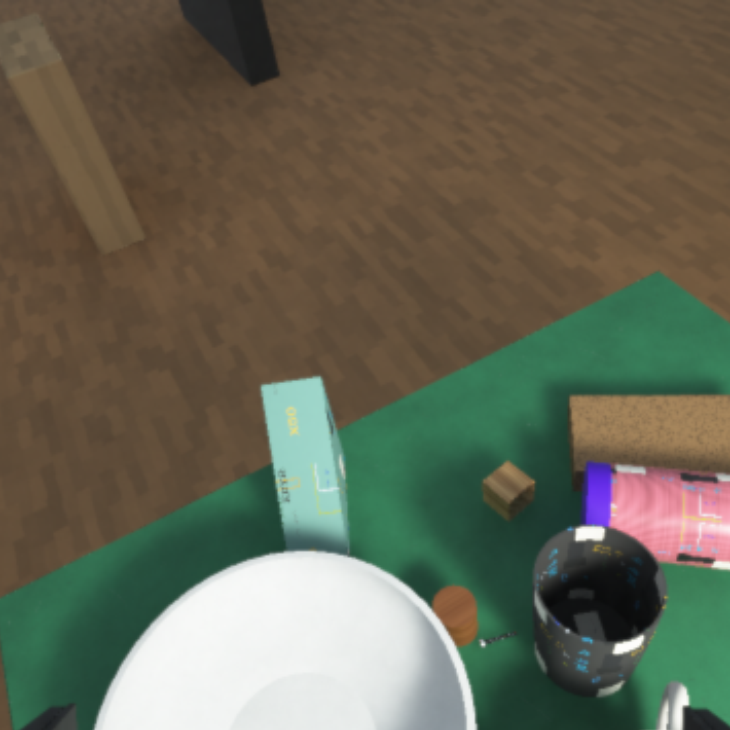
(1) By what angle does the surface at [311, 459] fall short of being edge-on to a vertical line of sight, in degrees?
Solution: 46
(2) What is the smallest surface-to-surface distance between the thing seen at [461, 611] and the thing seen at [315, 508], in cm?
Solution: 7.3
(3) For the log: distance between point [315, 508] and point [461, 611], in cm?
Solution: 13.1
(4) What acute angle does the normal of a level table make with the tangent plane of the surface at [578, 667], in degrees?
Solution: 2
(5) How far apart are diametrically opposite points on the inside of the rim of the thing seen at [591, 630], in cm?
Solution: 6.8
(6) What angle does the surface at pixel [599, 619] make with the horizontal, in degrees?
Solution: 0
